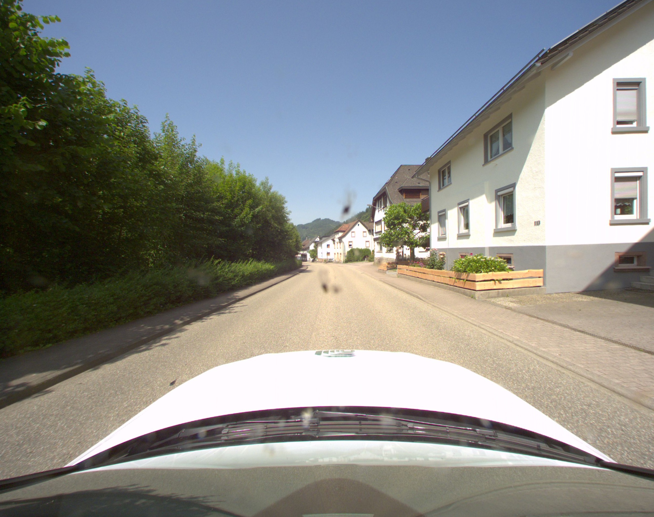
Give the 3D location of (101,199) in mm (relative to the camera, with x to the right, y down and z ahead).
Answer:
(-6732, -1662, 7164)

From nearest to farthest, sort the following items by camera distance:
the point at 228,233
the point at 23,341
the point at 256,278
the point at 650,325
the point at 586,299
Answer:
1. the point at 23,341
2. the point at 650,325
3. the point at 586,299
4. the point at 256,278
5. the point at 228,233

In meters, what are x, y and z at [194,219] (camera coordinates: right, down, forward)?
(-8.53, -2.29, 15.22)

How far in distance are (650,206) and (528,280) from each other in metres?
4.66

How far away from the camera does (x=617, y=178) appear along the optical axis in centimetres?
816

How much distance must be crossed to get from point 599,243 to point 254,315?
446 inches

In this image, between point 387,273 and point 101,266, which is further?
point 387,273

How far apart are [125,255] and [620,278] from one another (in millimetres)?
17385

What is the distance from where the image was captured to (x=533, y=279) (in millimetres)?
8192

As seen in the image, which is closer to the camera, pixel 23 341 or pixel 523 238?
pixel 23 341

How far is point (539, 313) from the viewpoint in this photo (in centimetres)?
597

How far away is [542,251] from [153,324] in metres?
11.9

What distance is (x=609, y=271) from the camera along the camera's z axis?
8.11 meters

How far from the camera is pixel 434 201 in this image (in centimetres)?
1682

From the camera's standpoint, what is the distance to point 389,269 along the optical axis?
23.7 m

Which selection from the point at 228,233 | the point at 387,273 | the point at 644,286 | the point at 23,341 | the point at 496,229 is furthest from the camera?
the point at 387,273

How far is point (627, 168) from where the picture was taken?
8066 mm

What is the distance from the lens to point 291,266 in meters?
30.4

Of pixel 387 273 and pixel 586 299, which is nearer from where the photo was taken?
pixel 586 299

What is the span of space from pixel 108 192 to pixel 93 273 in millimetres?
3075

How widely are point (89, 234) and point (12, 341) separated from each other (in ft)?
14.5

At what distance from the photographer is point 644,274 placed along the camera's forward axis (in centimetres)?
808

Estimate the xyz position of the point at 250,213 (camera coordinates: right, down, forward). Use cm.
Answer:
(-675, -360, 2031)
